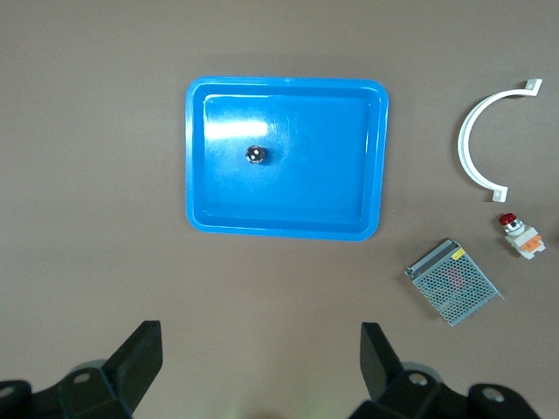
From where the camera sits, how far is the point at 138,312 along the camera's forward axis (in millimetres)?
667

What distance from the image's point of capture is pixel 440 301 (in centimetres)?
57.7

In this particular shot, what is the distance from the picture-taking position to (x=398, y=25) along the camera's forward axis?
0.543 metres

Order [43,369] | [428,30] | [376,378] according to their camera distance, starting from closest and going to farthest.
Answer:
[376,378]
[428,30]
[43,369]

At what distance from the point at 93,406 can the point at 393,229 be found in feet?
1.872

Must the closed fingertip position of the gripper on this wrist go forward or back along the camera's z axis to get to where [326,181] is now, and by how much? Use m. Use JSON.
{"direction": "forward", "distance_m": 0.430}

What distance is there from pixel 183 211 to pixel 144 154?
0.125 m

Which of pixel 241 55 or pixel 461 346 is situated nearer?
pixel 241 55

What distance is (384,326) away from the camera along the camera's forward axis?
63.2 cm

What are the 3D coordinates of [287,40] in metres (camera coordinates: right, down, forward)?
(0.009, -0.288, 0.560)

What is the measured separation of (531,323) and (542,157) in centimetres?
29.8

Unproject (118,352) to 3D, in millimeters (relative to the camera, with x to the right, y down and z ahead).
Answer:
(-59, 50, 121)

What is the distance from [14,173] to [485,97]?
854 mm

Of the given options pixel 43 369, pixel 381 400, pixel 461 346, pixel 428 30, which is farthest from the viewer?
pixel 43 369

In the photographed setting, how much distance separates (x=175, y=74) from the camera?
584 millimetres

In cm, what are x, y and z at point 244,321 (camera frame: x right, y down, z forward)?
(-7.2, 20.9, 65.2)

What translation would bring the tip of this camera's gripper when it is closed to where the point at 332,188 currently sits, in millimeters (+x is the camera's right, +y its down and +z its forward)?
(98, -106, 431)

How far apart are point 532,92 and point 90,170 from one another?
759 millimetres

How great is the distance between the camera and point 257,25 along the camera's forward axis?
560 millimetres

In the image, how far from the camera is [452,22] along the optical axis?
0.537m

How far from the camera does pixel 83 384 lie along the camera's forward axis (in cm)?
10.1

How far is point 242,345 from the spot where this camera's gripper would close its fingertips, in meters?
0.539

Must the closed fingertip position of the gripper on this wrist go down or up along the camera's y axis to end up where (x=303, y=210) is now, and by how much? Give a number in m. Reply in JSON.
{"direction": "up", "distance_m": 0.067}

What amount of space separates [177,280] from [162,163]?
0.223 meters

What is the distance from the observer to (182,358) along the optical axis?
67.7cm

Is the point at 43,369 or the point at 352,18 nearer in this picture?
the point at 352,18

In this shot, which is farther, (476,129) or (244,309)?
(244,309)
